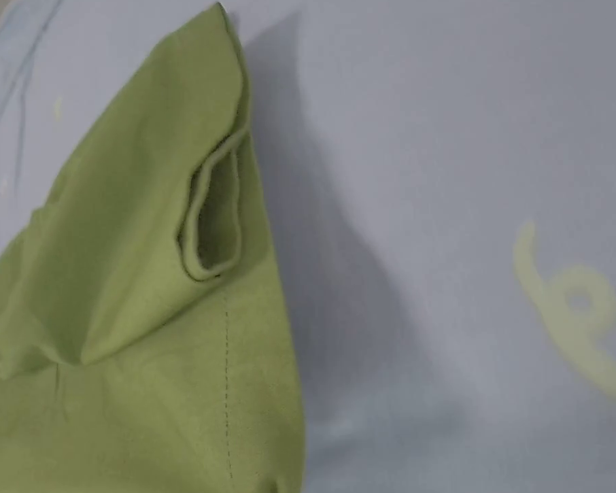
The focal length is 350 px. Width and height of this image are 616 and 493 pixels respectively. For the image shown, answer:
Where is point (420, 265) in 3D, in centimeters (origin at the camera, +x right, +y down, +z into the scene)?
(3.4, 0.5, 10.6)

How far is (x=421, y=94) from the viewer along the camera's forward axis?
118 millimetres

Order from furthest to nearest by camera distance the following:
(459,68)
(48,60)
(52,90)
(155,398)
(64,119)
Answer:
(48,60) → (52,90) → (64,119) → (155,398) → (459,68)

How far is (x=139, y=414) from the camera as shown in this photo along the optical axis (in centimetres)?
13.9

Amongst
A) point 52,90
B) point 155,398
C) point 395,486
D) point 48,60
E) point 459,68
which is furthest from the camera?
point 48,60

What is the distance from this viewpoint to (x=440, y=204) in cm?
10.7

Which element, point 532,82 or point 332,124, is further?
point 332,124

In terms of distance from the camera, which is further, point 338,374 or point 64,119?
point 64,119

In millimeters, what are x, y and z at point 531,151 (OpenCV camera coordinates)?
(64, -30, 96)

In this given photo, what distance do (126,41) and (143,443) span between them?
292 mm

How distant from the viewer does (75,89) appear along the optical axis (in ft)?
0.987

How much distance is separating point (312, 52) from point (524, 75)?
0.268 feet

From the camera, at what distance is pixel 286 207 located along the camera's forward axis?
0.136m

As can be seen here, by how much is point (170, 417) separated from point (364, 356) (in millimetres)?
84

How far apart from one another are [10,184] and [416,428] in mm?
565

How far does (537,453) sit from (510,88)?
10.4 centimetres

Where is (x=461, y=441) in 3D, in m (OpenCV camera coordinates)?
(0.046, 0.052, 0.087)

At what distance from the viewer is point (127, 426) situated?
0.462 ft

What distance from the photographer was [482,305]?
9.5 centimetres

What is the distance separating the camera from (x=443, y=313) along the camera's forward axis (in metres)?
0.099

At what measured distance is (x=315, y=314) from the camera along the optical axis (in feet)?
0.395

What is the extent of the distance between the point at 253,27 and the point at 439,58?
0.098m

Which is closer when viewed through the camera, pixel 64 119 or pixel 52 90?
pixel 64 119
